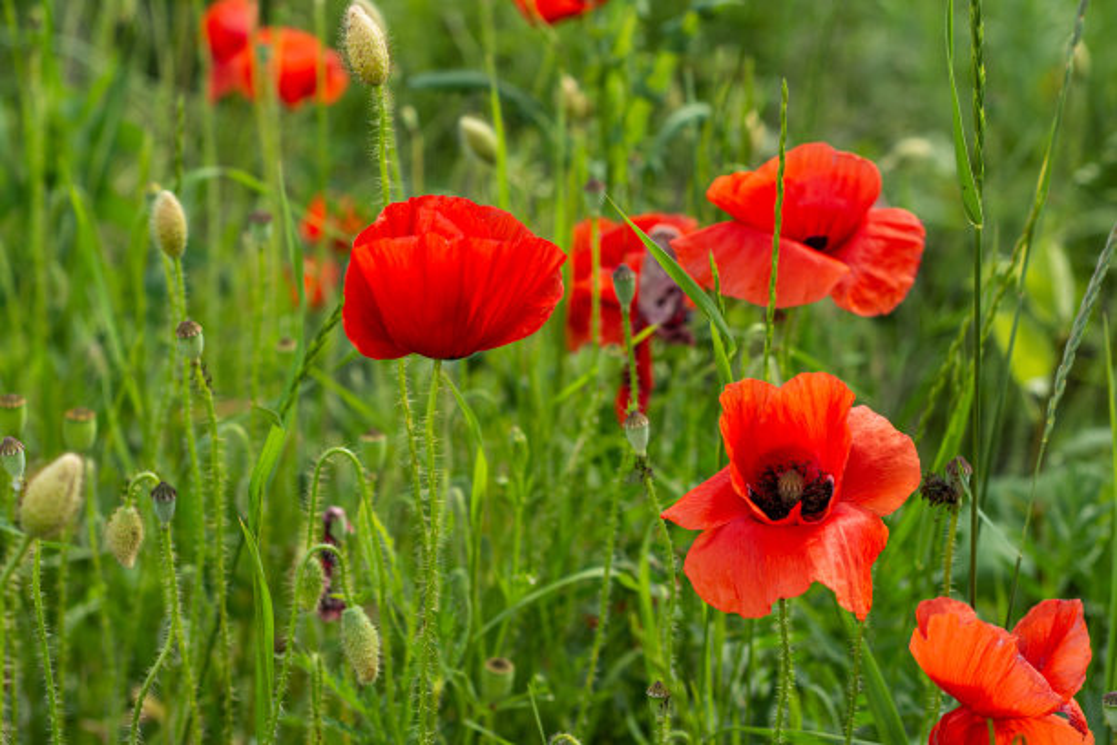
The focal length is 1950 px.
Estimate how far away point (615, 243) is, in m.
0.732
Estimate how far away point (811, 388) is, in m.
0.520
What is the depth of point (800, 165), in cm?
61.3
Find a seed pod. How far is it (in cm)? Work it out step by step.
Position in the image: (53, 497)
Edge pixels: (31, 535), (75, 453)
Size in pixels = √((75 - 31)² + (535 - 453)²) = 93 px
Actual size ≈ 2.1 cm
Depth = focal length · actual size / size in pixels = 1950 · 2.1 / 93 = 44.0 cm
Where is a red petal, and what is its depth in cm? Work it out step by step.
Position in the image: (785, 561)
Edge pixels: (685, 568), (884, 546)
Size in pixels = √((884 - 685)² + (568 - 546)²) = 200 px
Actual size ≈ 5.2 cm
Depth = focal length · actual size / size in pixels = 1950 · 5.2 / 200 = 50.7 cm
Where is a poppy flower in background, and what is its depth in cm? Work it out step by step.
Position in the image: (794, 497)
Edge pixels: (720, 608), (858, 406)
Size in pixels = √((858 - 720)² + (608 - 406)²) = 245 px
Actual size ≈ 6.5 cm
Depth = focal length · actual size / size in pixels = 1950 · 6.5 / 245 = 51.7 cm
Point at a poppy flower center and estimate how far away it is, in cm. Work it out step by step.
Position in the image: (793, 490)
Edge pixels: (749, 492), (833, 490)
Size in pixels = √((833 - 749)² + (492 - 490)²) = 84 px
Actual size ≈ 2.3 cm
Depth = focal length · actual size / size in pixels = 1950 · 2.3 / 84 = 53.4 cm
